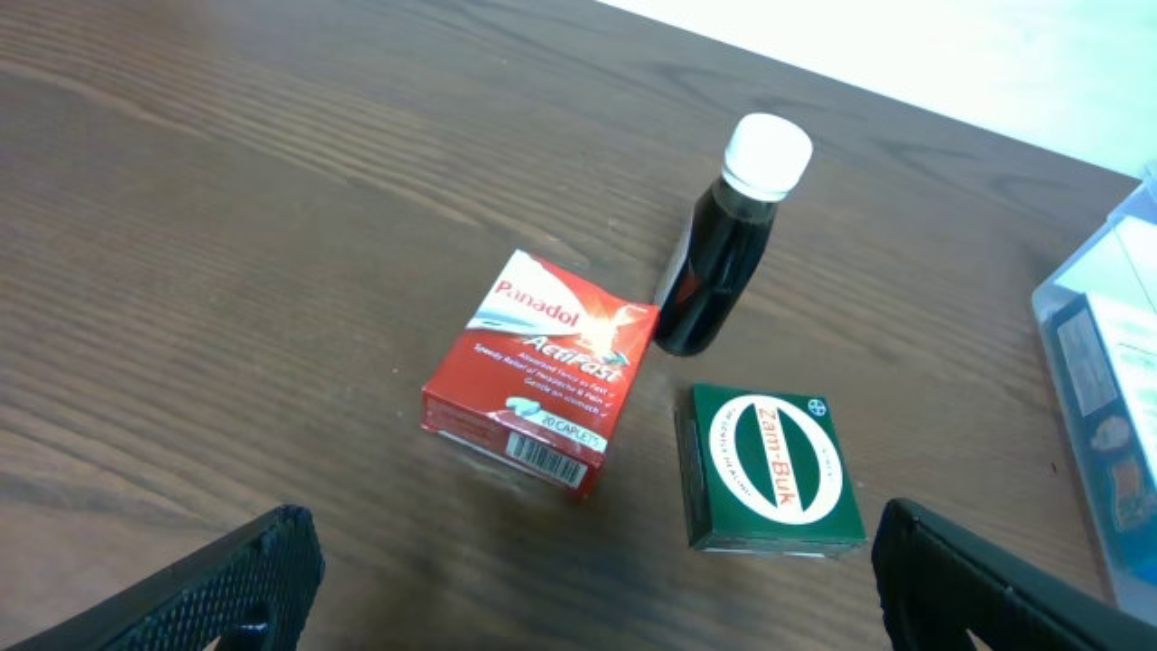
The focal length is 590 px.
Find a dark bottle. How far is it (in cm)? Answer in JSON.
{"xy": [720, 246], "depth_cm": 24.1}
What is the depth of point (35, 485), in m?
0.194
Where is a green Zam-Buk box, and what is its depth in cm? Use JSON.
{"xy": [769, 500], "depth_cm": 22.0}
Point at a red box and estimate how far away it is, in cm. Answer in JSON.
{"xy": [528, 387], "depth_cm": 22.3}
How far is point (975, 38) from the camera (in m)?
0.502
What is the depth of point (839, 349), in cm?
31.6
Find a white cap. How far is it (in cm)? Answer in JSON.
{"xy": [769, 147], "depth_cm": 21.9}
